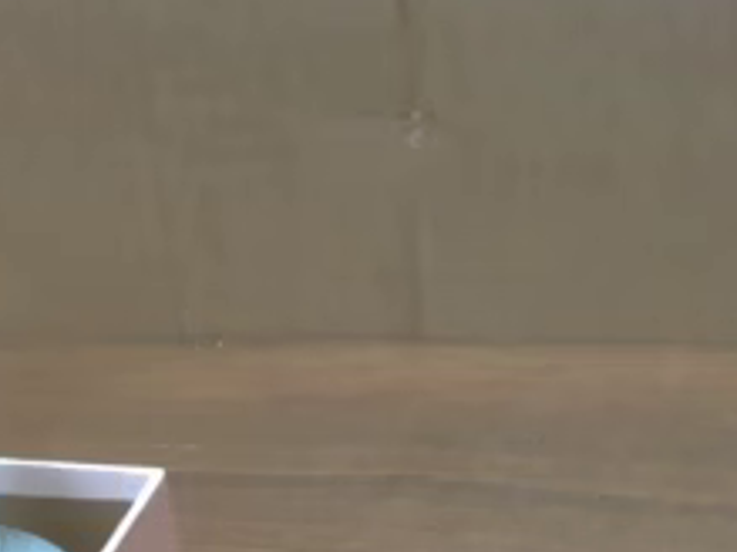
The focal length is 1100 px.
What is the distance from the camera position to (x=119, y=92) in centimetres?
62.4

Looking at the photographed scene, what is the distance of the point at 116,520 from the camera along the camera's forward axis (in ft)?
1.052

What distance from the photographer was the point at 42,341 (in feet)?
2.239

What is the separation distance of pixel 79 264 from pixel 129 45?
5.54 inches

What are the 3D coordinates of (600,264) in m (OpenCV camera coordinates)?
(0.126, -0.005, 0.605)

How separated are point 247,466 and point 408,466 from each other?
0.257ft

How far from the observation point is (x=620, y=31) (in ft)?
1.836

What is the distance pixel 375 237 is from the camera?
0.625m

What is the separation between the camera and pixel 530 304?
621mm

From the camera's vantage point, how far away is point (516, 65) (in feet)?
1.889

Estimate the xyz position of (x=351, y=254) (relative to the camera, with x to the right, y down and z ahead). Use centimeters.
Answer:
(-1.1, -1.1, 63.1)

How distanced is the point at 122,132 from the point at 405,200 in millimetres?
168

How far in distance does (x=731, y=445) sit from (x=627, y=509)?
0.256ft

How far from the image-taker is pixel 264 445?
1.770ft

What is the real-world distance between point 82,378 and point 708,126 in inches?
14.51

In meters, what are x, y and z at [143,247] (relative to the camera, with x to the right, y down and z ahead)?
(-0.136, -0.016, 0.656)

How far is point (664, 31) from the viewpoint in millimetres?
556
